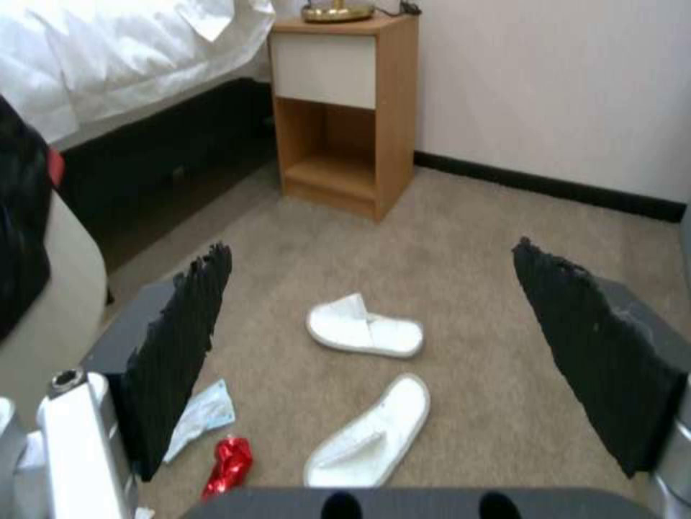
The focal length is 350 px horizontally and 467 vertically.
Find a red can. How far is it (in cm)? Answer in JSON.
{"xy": [229, 465], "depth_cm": 57.8}
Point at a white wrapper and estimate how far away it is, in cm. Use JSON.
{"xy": [202, 414], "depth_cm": 68.0}
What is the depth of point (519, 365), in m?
0.729
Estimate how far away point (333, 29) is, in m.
0.980
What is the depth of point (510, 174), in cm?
125.5
